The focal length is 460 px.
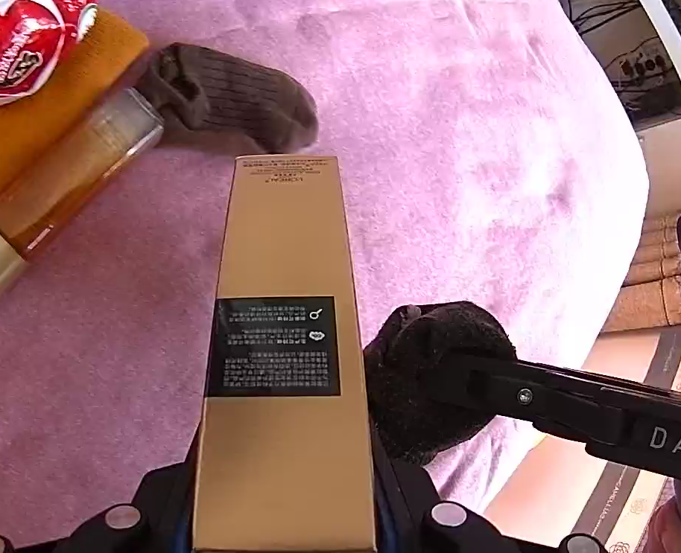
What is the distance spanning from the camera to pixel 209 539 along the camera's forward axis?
2.69 inches

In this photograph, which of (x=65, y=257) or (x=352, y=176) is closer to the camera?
(x=65, y=257)

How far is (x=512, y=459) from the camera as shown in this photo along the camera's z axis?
0.920ft

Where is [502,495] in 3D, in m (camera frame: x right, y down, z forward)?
(0.359, 0.453, 0.851)

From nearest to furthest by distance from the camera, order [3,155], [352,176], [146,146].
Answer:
[3,155] < [146,146] < [352,176]

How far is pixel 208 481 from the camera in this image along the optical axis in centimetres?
7.5

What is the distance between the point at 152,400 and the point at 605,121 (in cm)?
53.0

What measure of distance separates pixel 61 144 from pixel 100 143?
0.055 ft

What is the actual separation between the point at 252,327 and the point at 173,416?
0.095 meters

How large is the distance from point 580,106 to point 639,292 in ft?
2.476

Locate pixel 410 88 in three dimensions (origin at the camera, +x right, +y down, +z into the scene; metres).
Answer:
(0.045, -0.116, 0.264)

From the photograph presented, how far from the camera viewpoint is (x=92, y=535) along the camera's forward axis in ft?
0.196

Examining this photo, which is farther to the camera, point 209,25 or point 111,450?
point 209,25

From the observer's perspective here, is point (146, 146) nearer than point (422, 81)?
Yes

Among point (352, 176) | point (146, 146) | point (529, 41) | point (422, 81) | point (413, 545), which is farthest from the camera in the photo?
point (529, 41)

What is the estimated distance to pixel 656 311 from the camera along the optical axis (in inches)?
35.70

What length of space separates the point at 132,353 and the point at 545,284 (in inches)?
10.87

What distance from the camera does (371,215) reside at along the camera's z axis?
0.231 metres

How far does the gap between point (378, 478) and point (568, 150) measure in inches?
14.94

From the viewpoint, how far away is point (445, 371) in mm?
150

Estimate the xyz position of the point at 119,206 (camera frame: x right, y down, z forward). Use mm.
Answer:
(-87, -30, 167)

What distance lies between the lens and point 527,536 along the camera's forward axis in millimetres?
709

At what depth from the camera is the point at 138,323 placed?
0.164m
